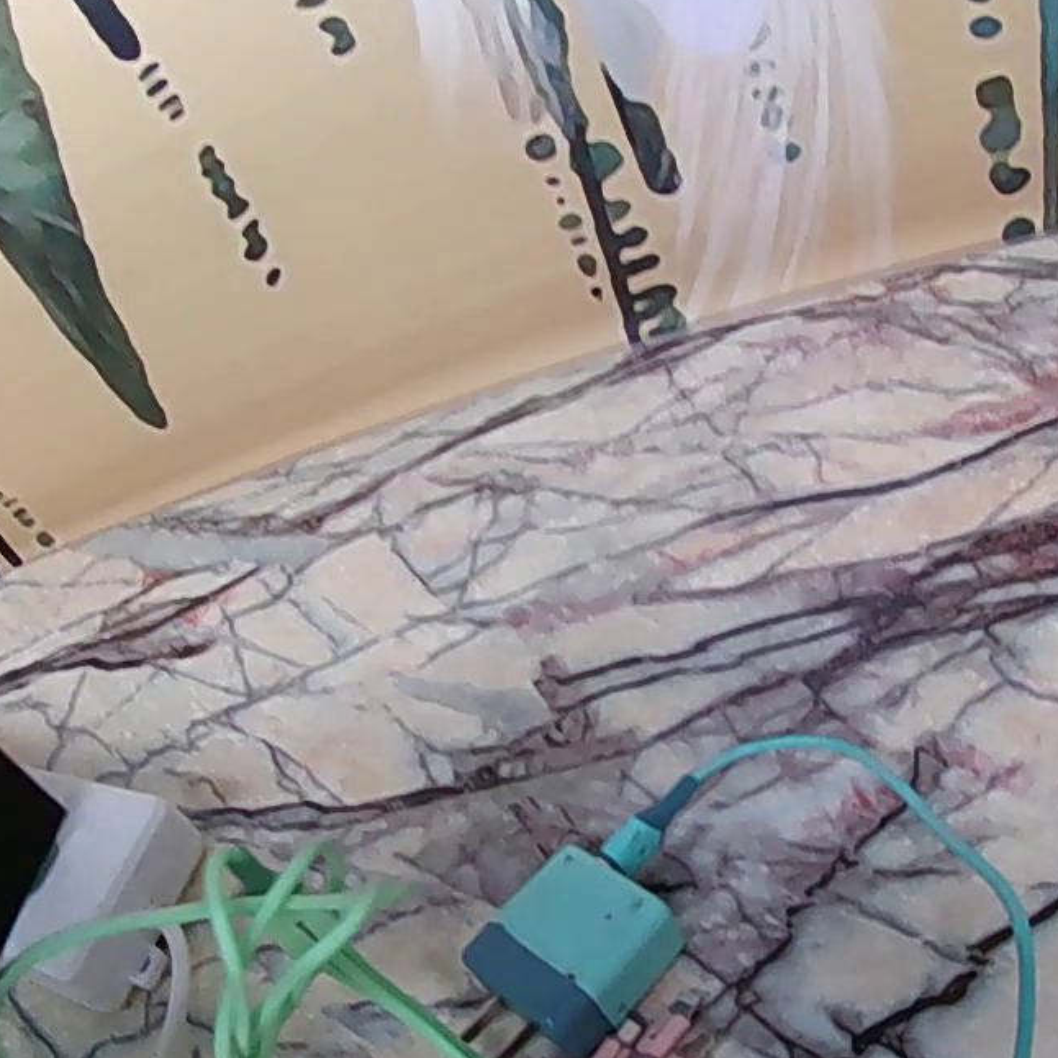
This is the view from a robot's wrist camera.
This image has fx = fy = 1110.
If the plug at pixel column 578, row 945 were slid straight toward the white power strip, would it move right or left across the image?
[a] right
[b] left
Answer: [b] left
Does a leftward nudge carry the white power strip toward the centre or away from the centre of the image?
[a] toward the centre
[b] away from the centre
Answer: [b] away from the centre
